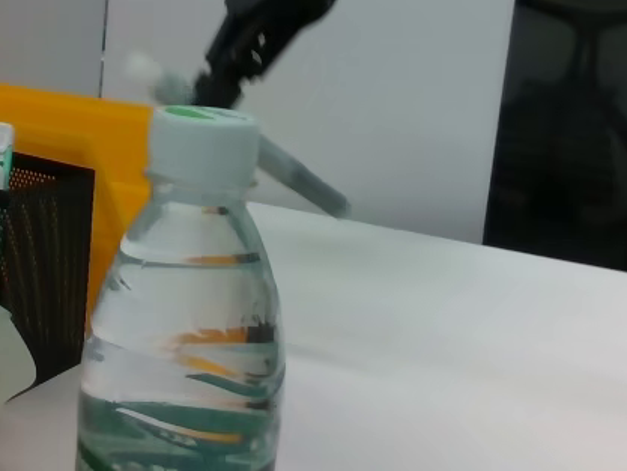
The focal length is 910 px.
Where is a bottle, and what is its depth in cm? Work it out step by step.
Position in the image: (182, 366)
Edge pixels: (103, 287), (277, 294)
Apparent span = sqrt((277 - 103)**2 + (294 - 287)**2) = 174 px
Actual span ~ 5.0 cm
Depth = focal length * actual span / apparent span = 910 * 5.0 / 174 = 26.1 cm
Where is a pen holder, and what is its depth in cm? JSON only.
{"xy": [15, 244], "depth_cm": 44.3}
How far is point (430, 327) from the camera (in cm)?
61.0
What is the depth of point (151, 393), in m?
0.242
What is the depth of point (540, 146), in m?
2.194
